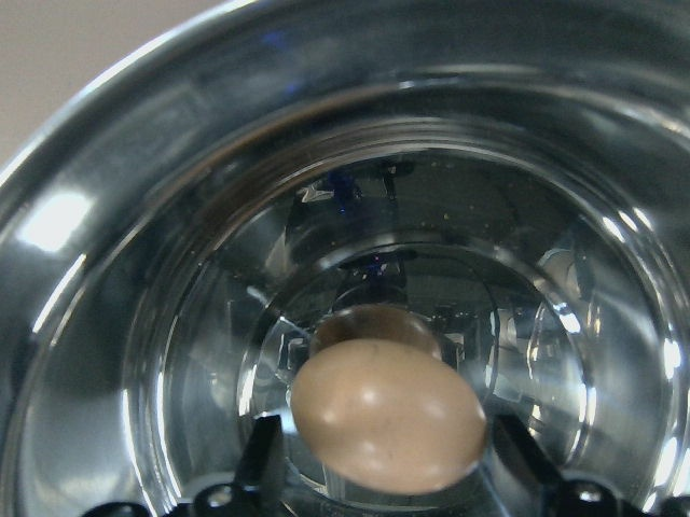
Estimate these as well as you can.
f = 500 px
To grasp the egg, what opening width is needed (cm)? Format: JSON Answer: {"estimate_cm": 5.7}
